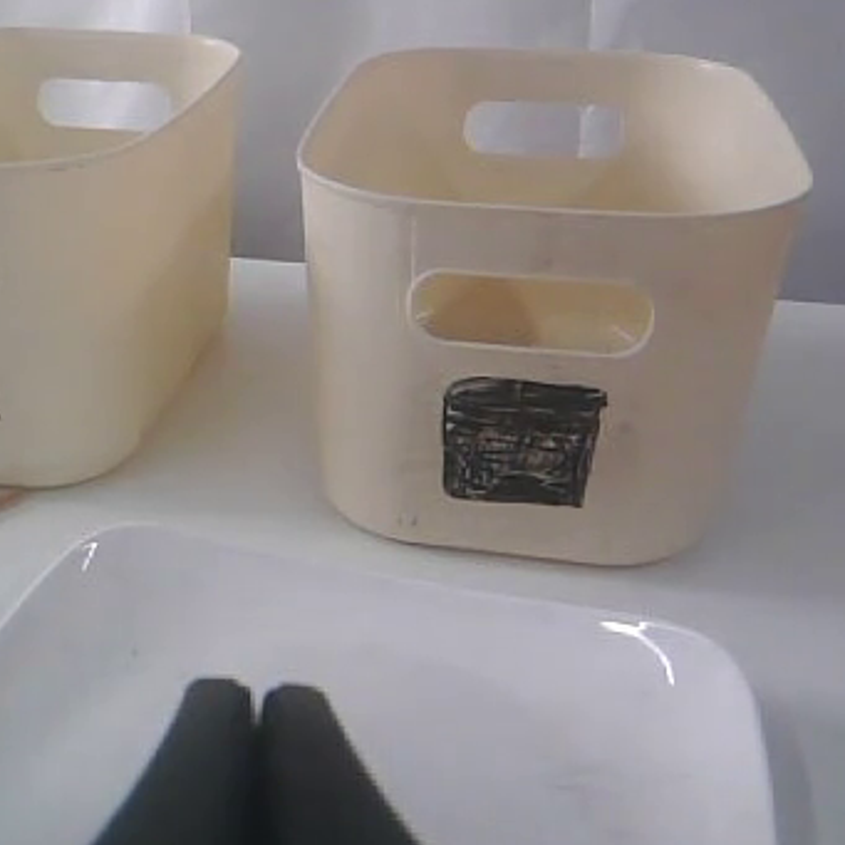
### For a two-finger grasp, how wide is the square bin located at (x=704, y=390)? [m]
About 0.150 metres, judging by the image.

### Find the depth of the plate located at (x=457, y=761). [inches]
That's 14.3 inches.

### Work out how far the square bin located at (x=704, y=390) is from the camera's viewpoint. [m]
The depth is 0.399 metres.

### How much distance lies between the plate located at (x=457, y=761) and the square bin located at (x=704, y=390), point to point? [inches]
I'd say 5.7 inches.

